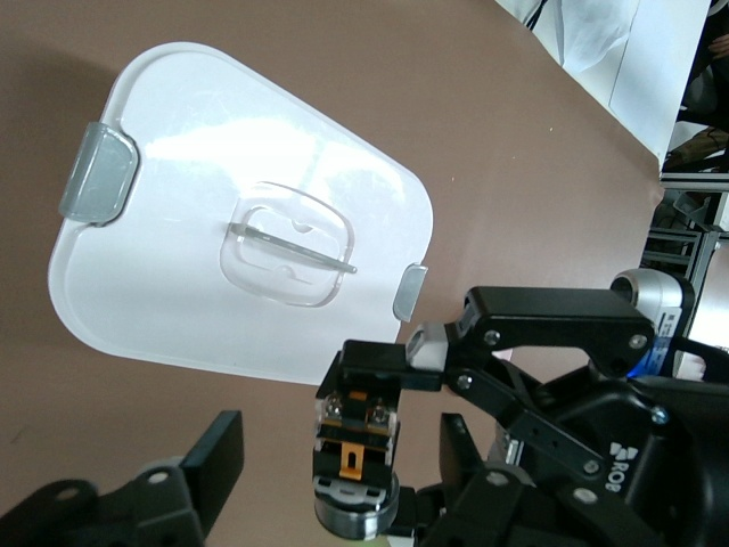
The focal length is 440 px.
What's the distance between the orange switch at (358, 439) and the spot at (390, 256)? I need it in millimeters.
288
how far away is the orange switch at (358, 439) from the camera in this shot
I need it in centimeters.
18.4
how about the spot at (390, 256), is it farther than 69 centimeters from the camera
no
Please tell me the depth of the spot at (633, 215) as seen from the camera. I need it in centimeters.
118.0
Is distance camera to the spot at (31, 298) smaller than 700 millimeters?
yes
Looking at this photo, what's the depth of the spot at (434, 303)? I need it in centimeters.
74.8
